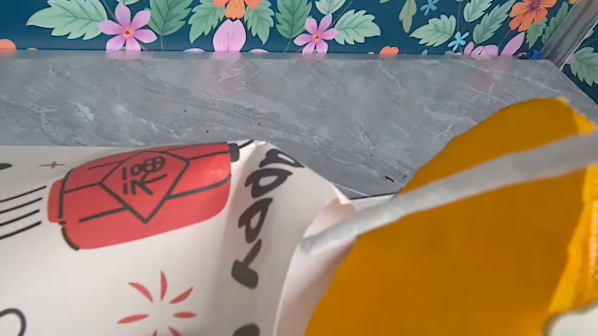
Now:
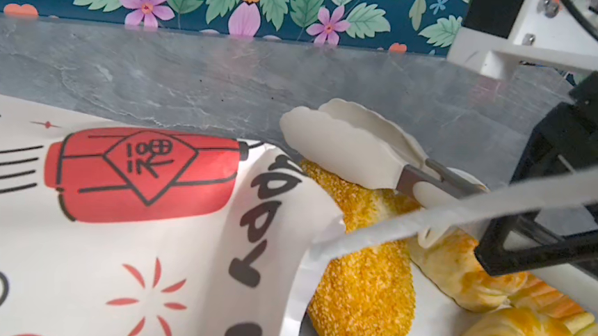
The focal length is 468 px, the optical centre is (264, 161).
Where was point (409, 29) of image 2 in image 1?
[400, 32]
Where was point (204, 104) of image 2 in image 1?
[189, 138]
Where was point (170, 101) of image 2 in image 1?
[154, 138]
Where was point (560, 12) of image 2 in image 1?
moved
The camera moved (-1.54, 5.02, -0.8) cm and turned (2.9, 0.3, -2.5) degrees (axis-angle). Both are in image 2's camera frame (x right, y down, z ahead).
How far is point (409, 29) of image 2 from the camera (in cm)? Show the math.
Match in image 1: (400, 32)
Lens distortion: small, but non-square pixels can throw off triangulation
Depth ≈ 68.8 cm
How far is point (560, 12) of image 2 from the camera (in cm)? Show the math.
Match in image 1: it moved, so can't triangulate
Depth ≈ 24.2 cm
